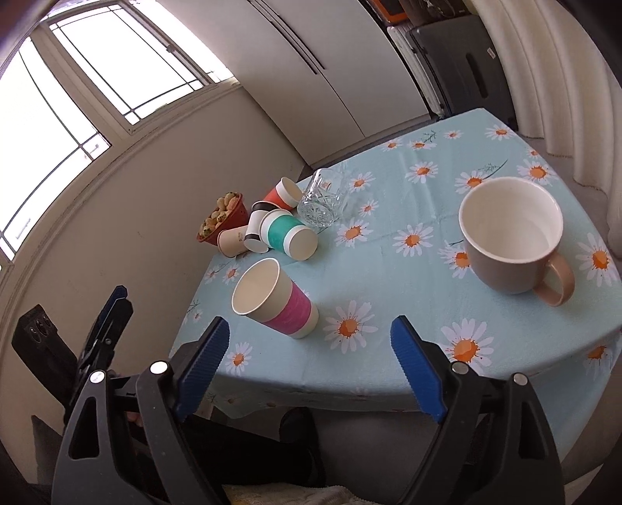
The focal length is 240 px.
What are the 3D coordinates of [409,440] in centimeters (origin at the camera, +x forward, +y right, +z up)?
(41.9, 24.9, -44.7)

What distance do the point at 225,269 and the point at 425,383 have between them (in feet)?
1.842

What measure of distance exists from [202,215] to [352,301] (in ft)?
2.986

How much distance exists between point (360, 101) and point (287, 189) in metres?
1.268

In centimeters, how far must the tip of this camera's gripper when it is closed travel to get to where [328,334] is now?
15.7

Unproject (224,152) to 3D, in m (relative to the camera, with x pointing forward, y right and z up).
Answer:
(1.156, -0.454, 0.578)

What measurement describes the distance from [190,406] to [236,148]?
4.621ft

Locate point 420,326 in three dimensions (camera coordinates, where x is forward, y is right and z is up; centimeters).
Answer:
(21.0, 11.1, -6.7)

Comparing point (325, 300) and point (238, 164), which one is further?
point (238, 164)

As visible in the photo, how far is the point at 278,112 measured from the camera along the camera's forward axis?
4.849 feet

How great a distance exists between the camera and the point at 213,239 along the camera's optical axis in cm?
61.5

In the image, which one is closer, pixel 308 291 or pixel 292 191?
pixel 308 291

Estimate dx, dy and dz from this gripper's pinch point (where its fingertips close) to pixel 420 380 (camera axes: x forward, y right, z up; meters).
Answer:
(-0.053, 0.042, -0.011)

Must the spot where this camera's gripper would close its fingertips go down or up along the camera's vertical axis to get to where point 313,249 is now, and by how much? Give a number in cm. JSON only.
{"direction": "up", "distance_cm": 5.0}

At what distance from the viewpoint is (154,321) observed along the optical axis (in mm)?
708

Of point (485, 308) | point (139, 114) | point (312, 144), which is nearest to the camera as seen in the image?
point (485, 308)

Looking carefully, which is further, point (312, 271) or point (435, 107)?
point (435, 107)

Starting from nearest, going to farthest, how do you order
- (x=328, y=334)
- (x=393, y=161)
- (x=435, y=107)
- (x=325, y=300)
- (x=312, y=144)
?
(x=328, y=334), (x=325, y=300), (x=393, y=161), (x=435, y=107), (x=312, y=144)

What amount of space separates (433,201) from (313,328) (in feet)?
0.789

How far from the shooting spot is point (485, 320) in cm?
16.8

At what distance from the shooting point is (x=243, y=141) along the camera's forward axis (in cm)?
129.8

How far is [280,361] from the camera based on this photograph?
288 millimetres

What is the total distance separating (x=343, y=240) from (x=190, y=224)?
0.792m

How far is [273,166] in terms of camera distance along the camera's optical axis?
1.484m

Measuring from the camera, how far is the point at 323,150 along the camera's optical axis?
1.672m

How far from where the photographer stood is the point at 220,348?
0.101 meters

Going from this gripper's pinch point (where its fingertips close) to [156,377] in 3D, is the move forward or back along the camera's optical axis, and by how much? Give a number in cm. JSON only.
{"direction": "back", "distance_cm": 6.6}
